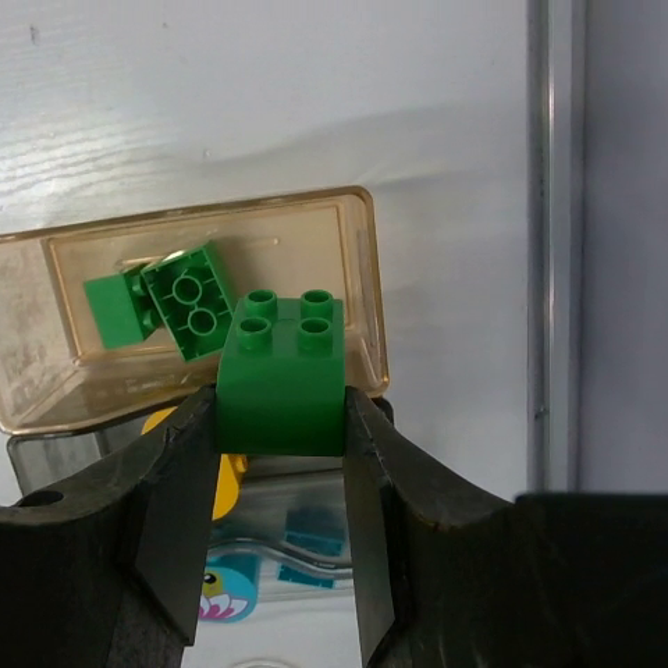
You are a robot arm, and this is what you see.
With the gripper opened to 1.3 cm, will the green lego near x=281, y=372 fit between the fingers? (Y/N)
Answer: N
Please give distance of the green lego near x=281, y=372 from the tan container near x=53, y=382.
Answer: Approximately 17.3 cm
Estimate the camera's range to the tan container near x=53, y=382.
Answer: Approximately 26.3 cm
